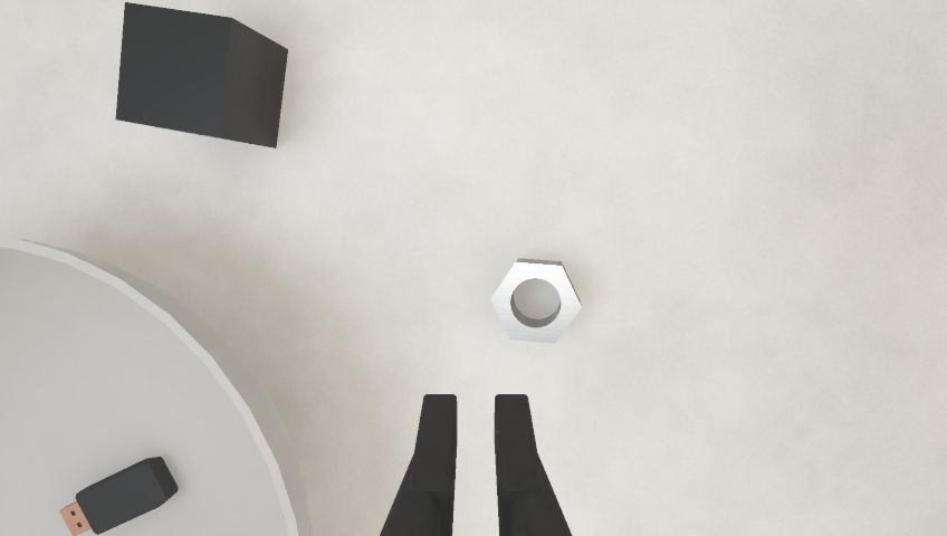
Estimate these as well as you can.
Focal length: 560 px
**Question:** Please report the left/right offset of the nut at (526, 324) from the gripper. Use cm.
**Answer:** It's 1.7 centimetres to the right.

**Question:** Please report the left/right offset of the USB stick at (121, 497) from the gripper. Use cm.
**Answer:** It's 13.7 centimetres to the left.

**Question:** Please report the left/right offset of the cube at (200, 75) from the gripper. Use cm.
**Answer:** It's 8.2 centimetres to the left.

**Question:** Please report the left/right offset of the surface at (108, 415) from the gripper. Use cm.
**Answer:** It's 14.6 centimetres to the left.

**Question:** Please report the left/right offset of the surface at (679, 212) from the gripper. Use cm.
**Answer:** It's 6.7 centimetres to the right.

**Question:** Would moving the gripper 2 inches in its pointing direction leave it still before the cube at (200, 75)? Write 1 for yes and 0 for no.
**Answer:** 1

